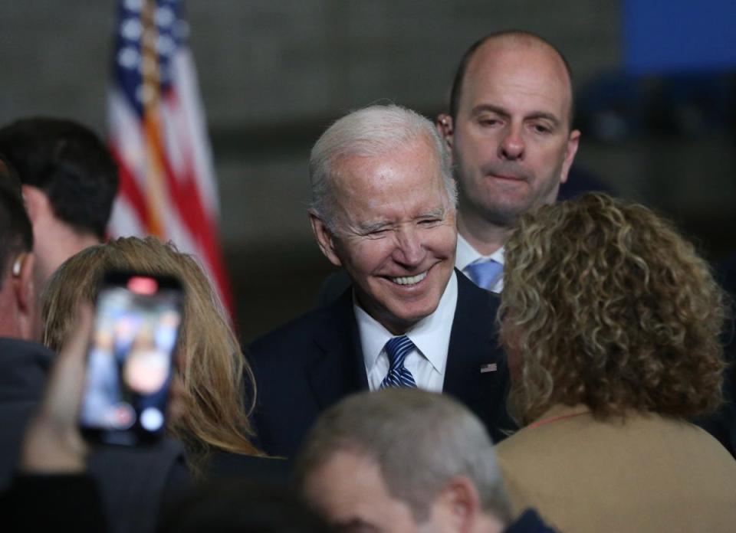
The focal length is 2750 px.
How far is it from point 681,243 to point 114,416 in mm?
1827

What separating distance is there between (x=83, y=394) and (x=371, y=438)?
1.81 feet

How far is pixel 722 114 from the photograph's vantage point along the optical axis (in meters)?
28.9

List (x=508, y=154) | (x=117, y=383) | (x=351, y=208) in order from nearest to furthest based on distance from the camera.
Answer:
1. (x=117, y=383)
2. (x=351, y=208)
3. (x=508, y=154)

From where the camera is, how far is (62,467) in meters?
3.33

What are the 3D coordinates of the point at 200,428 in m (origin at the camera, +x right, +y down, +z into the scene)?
(-0.31, 0.30, 5.04)

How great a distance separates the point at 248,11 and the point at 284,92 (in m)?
0.91

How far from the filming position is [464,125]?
7680mm

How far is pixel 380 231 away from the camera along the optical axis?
609 cm

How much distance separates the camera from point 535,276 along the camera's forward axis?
16.0 feet

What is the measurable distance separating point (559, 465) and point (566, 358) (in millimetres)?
273

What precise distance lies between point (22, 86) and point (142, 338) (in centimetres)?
1951

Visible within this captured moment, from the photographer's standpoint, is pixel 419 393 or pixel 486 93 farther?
pixel 486 93

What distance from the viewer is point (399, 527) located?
12.1ft

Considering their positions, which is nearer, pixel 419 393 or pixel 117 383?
pixel 117 383

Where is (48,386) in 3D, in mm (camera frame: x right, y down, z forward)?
(-393, 148, 3381)

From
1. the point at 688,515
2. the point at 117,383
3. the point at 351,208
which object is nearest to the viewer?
the point at 117,383

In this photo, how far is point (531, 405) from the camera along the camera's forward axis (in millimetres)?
4793

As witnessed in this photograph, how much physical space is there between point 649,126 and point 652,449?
939 inches

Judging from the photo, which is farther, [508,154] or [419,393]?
[508,154]

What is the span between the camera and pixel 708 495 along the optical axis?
4633 mm

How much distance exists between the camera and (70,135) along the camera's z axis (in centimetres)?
761

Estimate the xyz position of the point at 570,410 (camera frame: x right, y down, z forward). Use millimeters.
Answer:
(351, 250, 4746)
